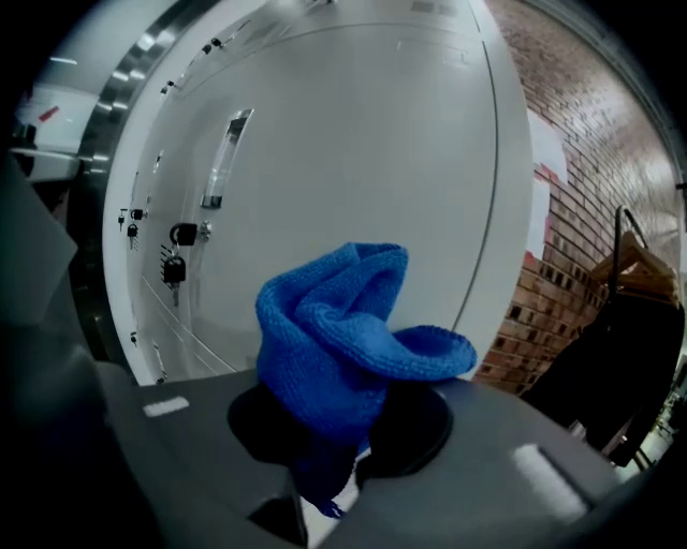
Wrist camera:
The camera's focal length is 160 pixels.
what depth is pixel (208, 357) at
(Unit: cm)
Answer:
I'd say 16.0 cm.
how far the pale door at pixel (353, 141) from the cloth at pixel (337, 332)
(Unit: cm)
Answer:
Best guess: 11.3 cm.
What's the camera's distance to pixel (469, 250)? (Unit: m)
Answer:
Somewhere near 0.080 m.
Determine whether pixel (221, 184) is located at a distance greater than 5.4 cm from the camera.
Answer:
Yep
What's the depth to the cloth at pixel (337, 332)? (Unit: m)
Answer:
Roughly 0.054 m from the viewpoint.
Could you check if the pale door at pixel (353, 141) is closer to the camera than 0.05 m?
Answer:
Nope
